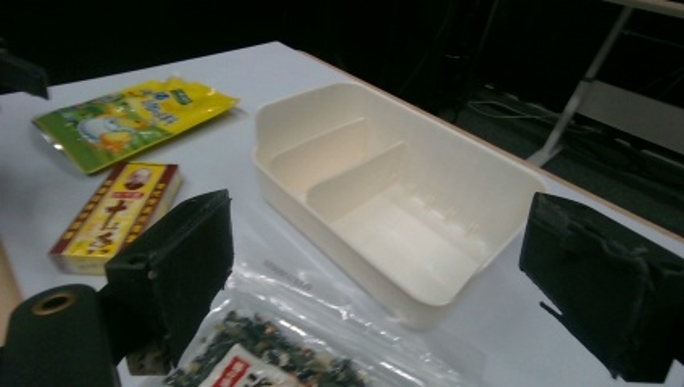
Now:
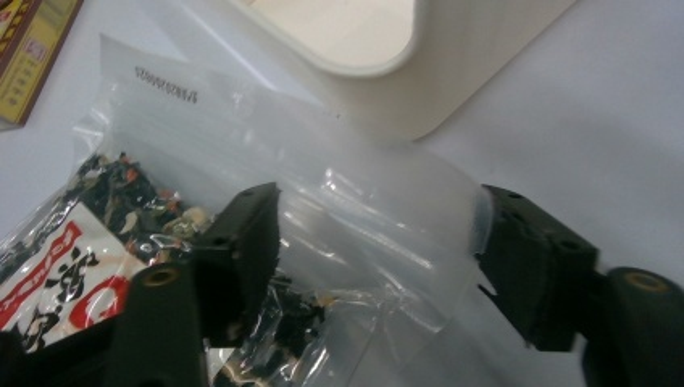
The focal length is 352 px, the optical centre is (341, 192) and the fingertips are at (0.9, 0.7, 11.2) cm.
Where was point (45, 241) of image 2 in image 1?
[214, 368]
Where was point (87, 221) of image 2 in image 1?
[249, 357]
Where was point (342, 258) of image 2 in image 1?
out of view
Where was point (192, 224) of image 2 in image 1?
[324, 363]
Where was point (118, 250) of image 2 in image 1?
[286, 376]
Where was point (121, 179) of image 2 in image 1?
[262, 330]
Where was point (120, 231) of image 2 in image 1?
[279, 364]
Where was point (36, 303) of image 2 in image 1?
out of view
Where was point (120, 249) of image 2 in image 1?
[287, 375]
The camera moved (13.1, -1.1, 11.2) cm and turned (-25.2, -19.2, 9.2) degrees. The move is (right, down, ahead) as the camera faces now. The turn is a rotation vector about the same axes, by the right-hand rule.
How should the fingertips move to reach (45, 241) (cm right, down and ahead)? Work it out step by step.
In image 1: (214, 368)
Lens distortion: small
Without the rotation = (214, 368) rotated by (25.2, 19.2, -9.2) degrees = (358, 202)
Shift in x = 358 − 45 = 313 px
Pixels from centre = 358 − 341 = 17 px
Depth = (focal length × move right − pixels from centre × move ahead) ÷ shift = (352 × 13.1 − 17 × 11.2) ÷ 313 = (4611.2 − 190.4) ÷ 313 = 4420.8 ÷ 313 = 14.1 cm
Right of the camera = (x − centre x) × depth ÷ focal length = (45 − 341) × 14.1 ÷ 352 = -11.9 cm
Down from the camera = (y − centre y) × depth ÷ focal length = (241 − 192) × 14.1 ÷ 352 = 2.0 cm
From the fingertips = (right, down, depth) − fingertips = (-11.9, 2.0, 14.1) − (0.9, 0.7, 11.2) = (-12.8, 1.3, 2.9) cm
Between the fingers? no
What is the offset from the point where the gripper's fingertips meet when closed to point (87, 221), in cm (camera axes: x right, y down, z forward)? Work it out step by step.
In image 1: (249, 357)
Lens distortion: small
Without the rotation = (249, 357) rotated by (25.2, 19.2, -9.2) degrees = (386, 191)
Shift in x = 386 − 87 = 299 px
Pixels from centre = 386 − 341 = 45 px
Depth = (focal length × move right − pixels from centre × move ahead) ÷ shift = (352 × 13.1 − 45 × 11.2) ÷ 299 = (4611.2 − 504) ÷ 299 = 4107.2 ÷ 299 = 13.7 cm
Right of the camera = (x − centre x) × depth ÷ focal length = (87 − 341) × 13.7 ÷ 352 = -9.9 cm
Down from the camera = (y − centre y) × depth ÷ focal length = (221 − 192) × 13.7 ÷ 352 = 1.1 cm
From the fingertips = (right, down, depth) − fingertips = (-9.9, 1.1, 13.7) − (0.9, 0.7, 11.2) = (-10.8, 0.4, 2.5) cm
Between the fingers? no
